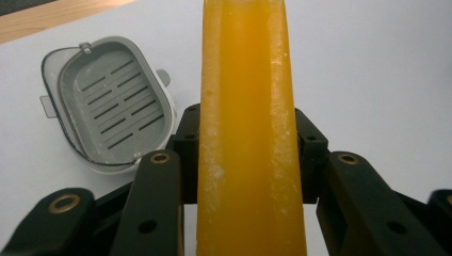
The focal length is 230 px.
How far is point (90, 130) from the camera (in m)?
0.206
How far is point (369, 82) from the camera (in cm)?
29.6
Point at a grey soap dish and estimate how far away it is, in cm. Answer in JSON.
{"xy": [109, 101], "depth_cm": 21.2}
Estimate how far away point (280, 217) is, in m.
0.067
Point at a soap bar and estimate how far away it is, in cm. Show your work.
Position in the image: (249, 200)
Opposite edges: (200, 127), (295, 127)
Span in the image = 295 - 200 = 95 px
Physical span: about 3.1 cm
Distance = focal length * physical span / span in the image = 230 * 3.1 / 95 = 7.5 cm
